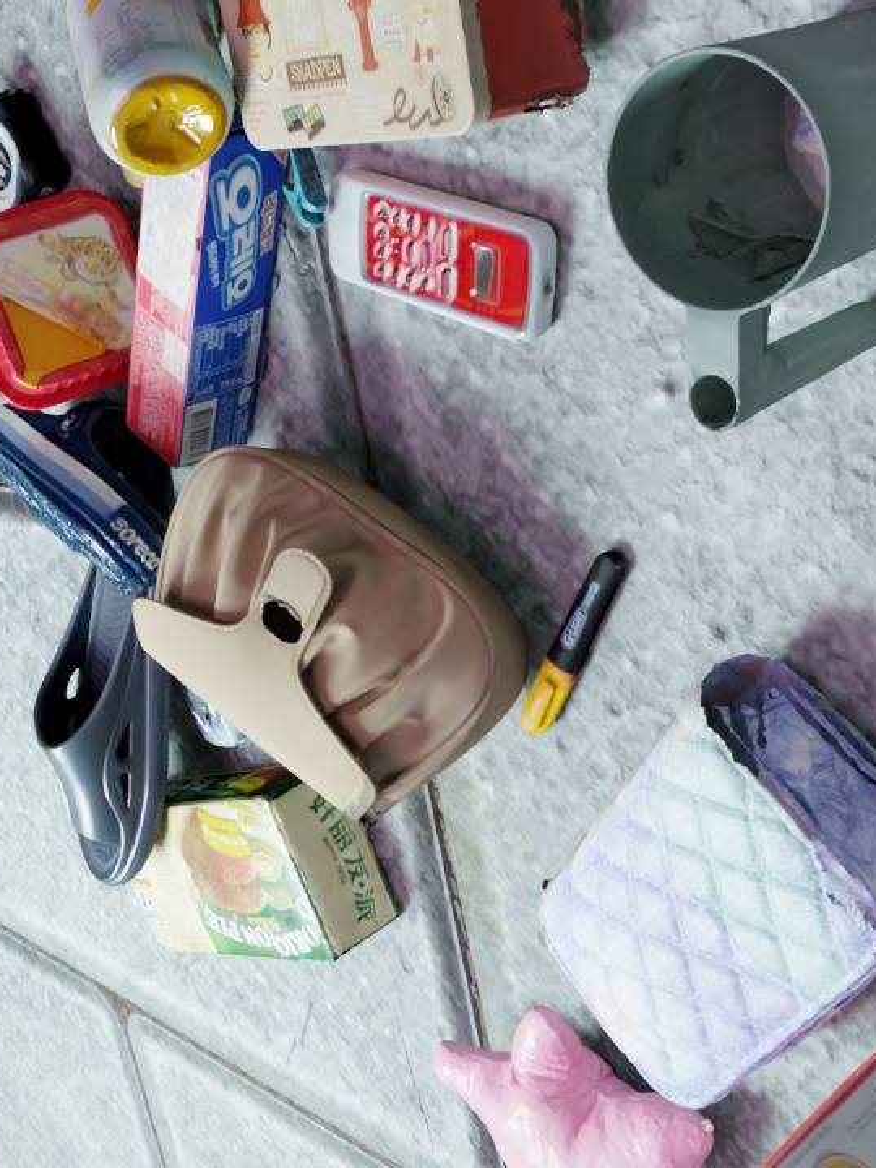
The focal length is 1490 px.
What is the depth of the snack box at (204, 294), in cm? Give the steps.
Edge pixels: (233, 127), (202, 458)
Physical size ~ 18.3 cm
Size in the image = sqrt((233 - 202)**2 + (458 - 127)**2) = 332 px
Depth = focal length * physical size / size in the image = 1490 * 18.3 / 332 = 82.1 cm
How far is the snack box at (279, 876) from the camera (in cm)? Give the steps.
Edge pixels: (131, 883), (388, 883)
Physical size ~ 17.6 cm
Size in the image = 388 - 131 = 257 px
Depth = focal length * physical size / size in the image = 1490 * 17.6 / 257 = 102.0 cm
